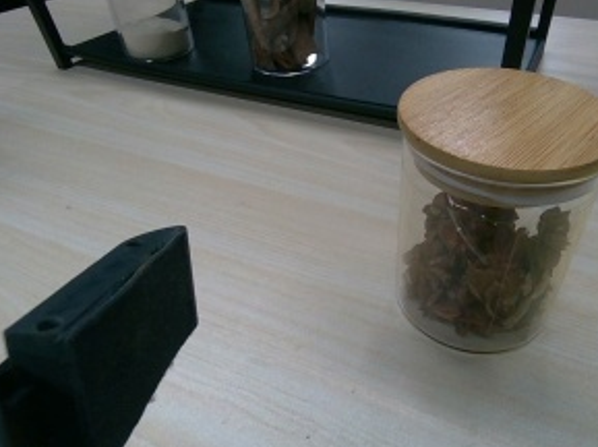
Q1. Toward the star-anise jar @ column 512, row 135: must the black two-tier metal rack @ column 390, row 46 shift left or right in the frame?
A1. right

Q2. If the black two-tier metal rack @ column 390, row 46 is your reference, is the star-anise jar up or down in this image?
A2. down

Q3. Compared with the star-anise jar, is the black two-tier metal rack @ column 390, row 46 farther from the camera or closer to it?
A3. farther

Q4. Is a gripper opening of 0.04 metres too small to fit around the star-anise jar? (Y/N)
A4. Y

